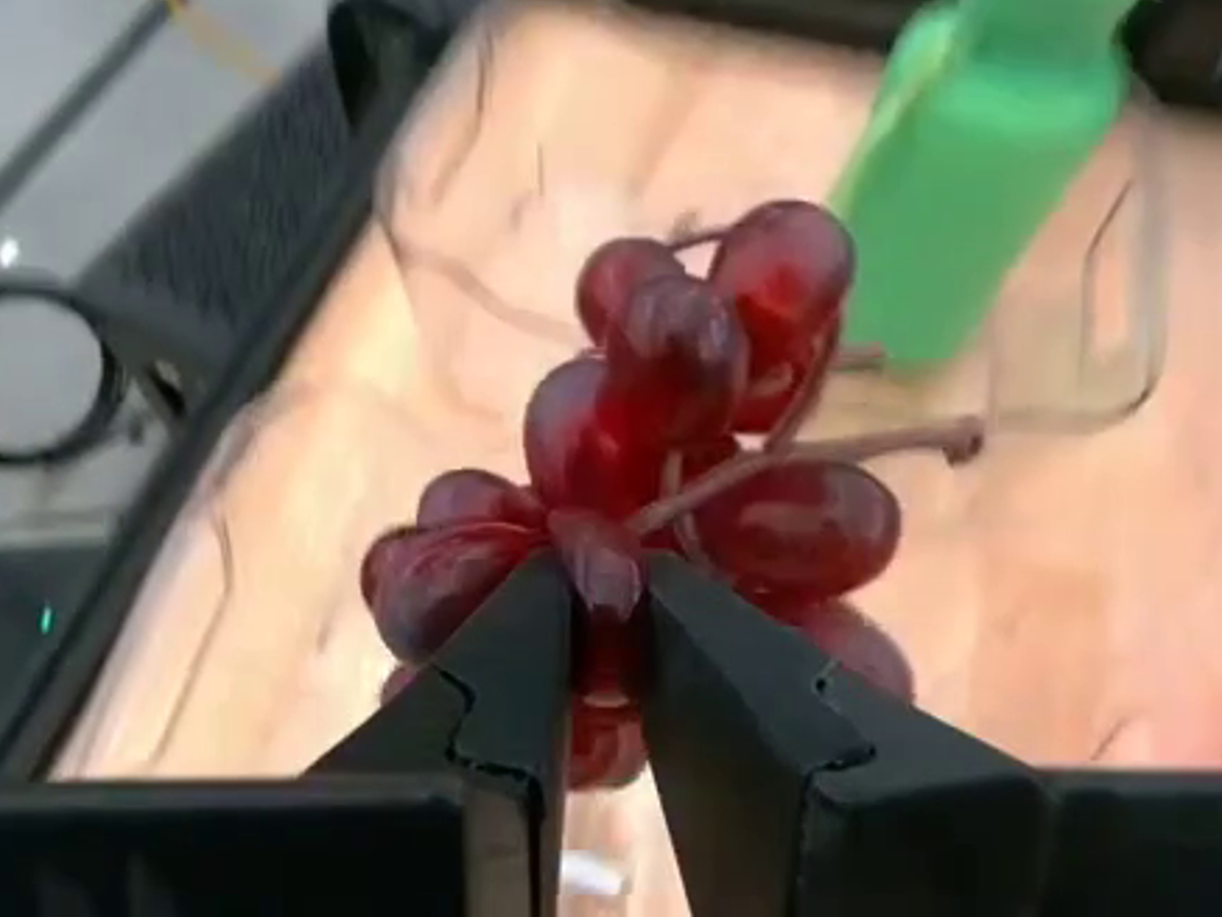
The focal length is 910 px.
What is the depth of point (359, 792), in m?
0.035
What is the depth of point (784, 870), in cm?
6.3
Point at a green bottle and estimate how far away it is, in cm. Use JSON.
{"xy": [999, 102], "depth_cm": 28.2}
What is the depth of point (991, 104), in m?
0.283
